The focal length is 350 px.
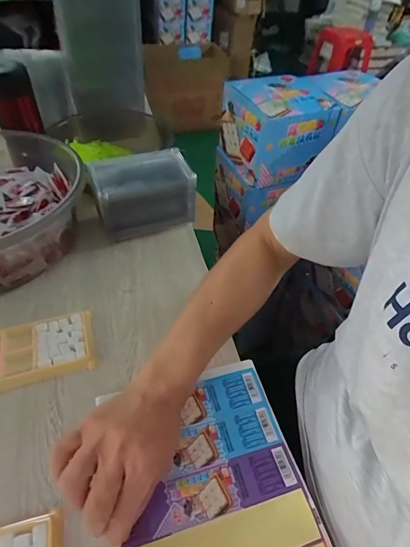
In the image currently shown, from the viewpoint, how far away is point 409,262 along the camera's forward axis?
219 millimetres

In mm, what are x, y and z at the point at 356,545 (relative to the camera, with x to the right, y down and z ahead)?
(119, 214, 274)

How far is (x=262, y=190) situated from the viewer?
66.9 cm

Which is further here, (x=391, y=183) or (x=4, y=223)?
(x=4, y=223)

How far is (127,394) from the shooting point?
12.56 inches

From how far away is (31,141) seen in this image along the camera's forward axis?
55.8 centimetres

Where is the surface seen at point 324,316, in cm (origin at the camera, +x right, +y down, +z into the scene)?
(28.3, 10.3, 82.6)

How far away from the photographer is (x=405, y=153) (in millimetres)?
223

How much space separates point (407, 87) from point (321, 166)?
91 mm

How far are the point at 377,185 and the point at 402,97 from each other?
0.194 feet

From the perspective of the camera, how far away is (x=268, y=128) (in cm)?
58.2

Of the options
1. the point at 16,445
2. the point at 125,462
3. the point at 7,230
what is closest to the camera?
the point at 125,462

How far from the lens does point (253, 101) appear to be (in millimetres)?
603

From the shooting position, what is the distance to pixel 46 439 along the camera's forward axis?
341 mm

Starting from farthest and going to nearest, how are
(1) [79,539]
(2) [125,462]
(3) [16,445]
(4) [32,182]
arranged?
(4) [32,182]
(3) [16,445]
(1) [79,539]
(2) [125,462]

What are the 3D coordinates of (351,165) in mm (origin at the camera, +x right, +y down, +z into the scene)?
(113, -83, 269)

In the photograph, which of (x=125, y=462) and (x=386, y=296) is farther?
(x=125, y=462)

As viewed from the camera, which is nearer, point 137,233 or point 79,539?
point 79,539

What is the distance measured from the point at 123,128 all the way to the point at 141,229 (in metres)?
0.361

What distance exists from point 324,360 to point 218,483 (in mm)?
176

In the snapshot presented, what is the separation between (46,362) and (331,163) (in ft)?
1.151

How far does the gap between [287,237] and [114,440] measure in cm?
24.0

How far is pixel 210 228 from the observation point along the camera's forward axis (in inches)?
44.77
